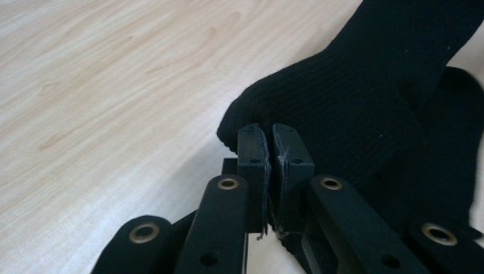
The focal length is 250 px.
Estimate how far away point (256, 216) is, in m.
0.08
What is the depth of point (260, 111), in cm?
11.4
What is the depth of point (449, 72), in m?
0.26
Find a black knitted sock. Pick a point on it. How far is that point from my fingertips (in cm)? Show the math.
Where the fingertips would meet: at (263, 153), depth ≈ 11.4 cm
Black knitted sock: at (347, 95), depth ≈ 13.4 cm
Ahead = object depth - fingertip depth = 13.4 - 11.4 = 2.0 cm
Right of the fingertips ≈ 4.8 cm
Down from the fingertips ≈ -3.0 cm
Distance = √(ahead² + right² + down²) = √(2.0² + 4.8² + (-3.0)²) = 6.0 cm
